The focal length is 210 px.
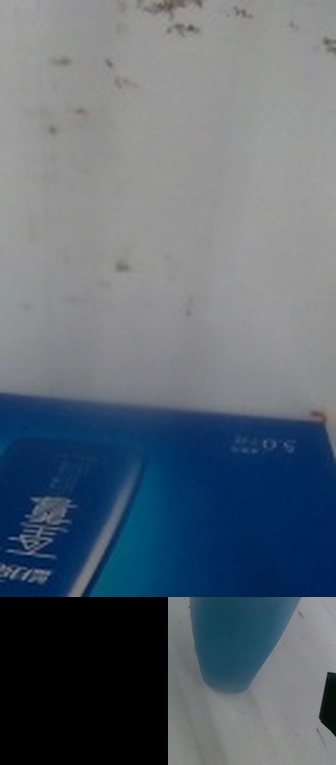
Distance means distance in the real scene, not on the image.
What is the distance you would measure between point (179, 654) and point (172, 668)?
14mm

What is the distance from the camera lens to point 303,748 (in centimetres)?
17.7

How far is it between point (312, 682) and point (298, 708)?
2.5 cm

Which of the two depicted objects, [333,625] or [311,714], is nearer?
[311,714]

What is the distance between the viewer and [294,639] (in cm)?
19.8

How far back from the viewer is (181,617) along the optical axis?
0.187m

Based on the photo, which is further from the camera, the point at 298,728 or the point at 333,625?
the point at 333,625

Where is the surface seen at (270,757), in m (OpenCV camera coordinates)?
(0.013, 0.059, 0.172)

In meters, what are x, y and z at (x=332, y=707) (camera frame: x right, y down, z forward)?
(0.033, 0.011, 0.101)

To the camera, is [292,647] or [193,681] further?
[292,647]

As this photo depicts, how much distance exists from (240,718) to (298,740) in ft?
0.155

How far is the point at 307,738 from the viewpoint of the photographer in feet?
0.588

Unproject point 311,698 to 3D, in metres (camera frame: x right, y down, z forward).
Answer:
(0.046, 0.014, 0.187)

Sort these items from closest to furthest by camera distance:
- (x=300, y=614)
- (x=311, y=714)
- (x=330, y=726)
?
(x=330, y=726)
(x=311, y=714)
(x=300, y=614)

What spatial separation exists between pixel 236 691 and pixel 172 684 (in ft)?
0.180

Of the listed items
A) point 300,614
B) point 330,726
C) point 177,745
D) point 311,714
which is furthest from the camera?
point 300,614

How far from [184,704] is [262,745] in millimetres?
71

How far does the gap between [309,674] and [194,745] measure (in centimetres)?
11.2

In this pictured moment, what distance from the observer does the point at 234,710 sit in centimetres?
17.6

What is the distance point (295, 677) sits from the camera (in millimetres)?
190

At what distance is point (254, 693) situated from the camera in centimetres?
18.1

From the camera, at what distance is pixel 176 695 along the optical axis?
6.72 inches

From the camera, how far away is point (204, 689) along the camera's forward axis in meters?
0.175
